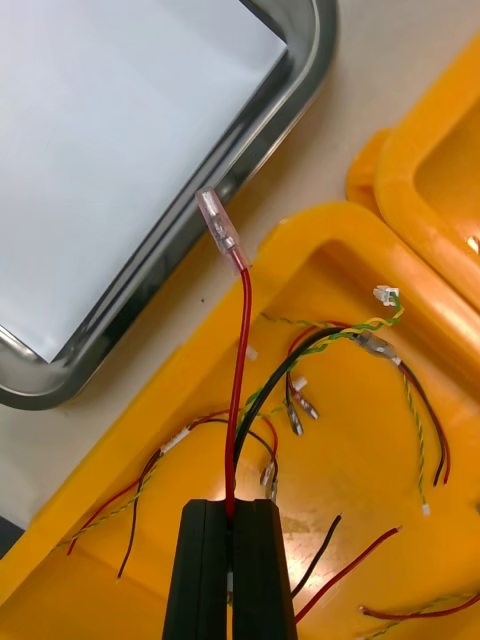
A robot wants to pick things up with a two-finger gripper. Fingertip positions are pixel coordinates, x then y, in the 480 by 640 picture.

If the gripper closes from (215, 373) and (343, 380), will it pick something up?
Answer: Yes

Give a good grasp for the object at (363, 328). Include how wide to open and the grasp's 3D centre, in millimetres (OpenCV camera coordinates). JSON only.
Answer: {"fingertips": [[237, 349], [414, 340]], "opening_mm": 90, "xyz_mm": [48, 13, 200]}

